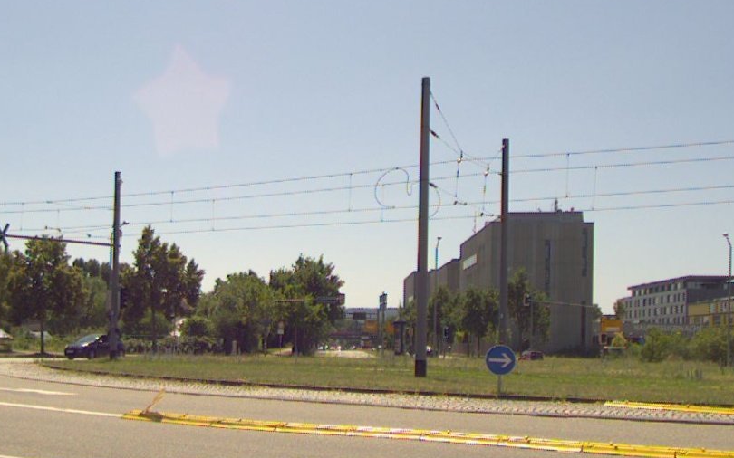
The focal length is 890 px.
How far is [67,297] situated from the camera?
6545 cm

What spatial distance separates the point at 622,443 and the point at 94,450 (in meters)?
6.26

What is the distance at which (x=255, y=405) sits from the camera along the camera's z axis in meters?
14.5

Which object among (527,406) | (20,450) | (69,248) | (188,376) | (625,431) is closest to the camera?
(20,450)

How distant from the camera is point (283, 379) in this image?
19.7 m

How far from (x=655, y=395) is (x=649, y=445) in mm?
6815

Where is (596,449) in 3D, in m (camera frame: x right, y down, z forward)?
(2.63, 2.49, 10.82)

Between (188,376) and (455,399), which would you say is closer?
(455,399)

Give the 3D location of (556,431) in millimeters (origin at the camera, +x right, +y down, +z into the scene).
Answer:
(2521, 2650, 12486)

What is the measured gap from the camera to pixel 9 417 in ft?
39.5

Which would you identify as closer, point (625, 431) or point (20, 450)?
point (20, 450)

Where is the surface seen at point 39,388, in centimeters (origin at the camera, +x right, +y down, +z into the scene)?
(-665, 309, 1723)

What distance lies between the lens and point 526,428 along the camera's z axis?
1190 cm

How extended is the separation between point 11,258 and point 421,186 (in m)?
55.1

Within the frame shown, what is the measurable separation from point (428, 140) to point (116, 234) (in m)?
19.2

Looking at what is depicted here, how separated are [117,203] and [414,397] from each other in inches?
1115

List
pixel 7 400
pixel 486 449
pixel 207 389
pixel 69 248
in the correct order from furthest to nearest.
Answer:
pixel 69 248, pixel 207 389, pixel 7 400, pixel 486 449

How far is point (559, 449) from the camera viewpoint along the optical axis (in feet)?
34.9

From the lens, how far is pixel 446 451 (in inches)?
398

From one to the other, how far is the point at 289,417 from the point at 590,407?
587cm

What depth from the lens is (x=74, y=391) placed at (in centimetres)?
1636

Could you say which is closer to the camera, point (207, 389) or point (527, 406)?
point (527, 406)

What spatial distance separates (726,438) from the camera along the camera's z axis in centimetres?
528
